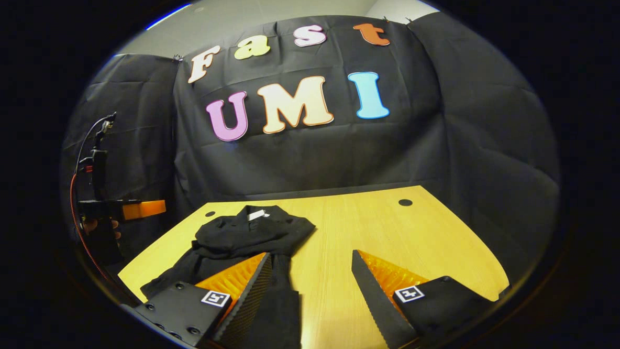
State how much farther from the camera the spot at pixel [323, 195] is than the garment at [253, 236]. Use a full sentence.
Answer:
The difference in camera distance, the spot at pixel [323, 195] minus the garment at [253, 236], is 511 millimetres.
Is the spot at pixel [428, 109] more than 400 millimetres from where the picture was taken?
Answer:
yes
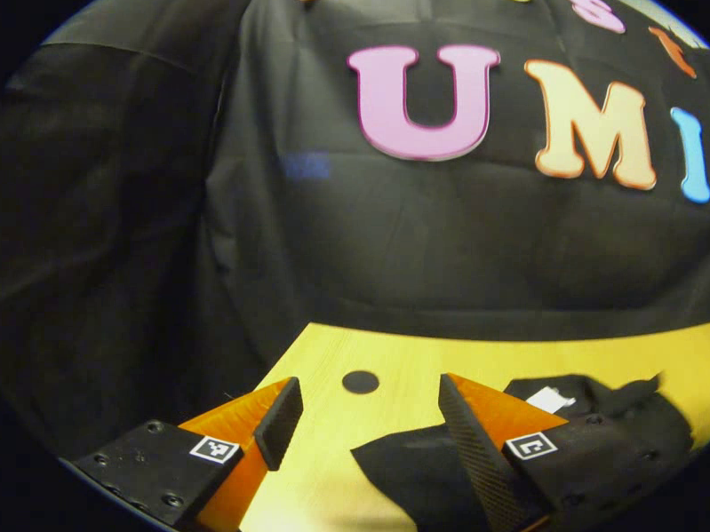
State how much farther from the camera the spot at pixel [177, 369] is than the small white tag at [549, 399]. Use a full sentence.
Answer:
The difference in camera distance, the spot at pixel [177, 369] minus the small white tag at [549, 399], is 244 millimetres.
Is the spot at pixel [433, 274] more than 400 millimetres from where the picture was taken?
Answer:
yes
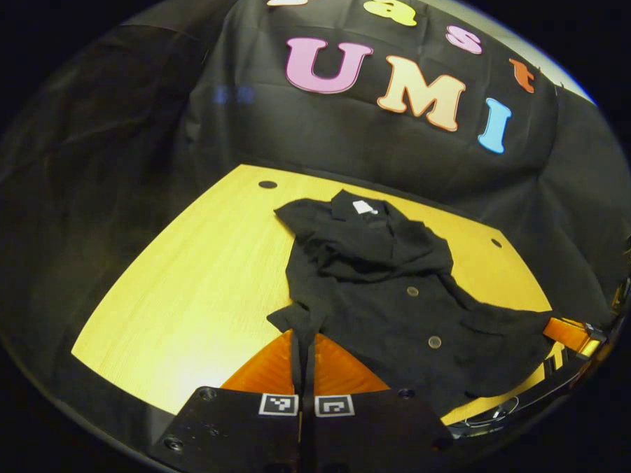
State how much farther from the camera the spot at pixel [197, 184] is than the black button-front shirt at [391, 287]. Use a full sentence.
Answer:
The difference in camera distance, the spot at pixel [197, 184] minus the black button-front shirt at [391, 287], is 523 millimetres.
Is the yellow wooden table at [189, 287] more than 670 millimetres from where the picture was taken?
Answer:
no
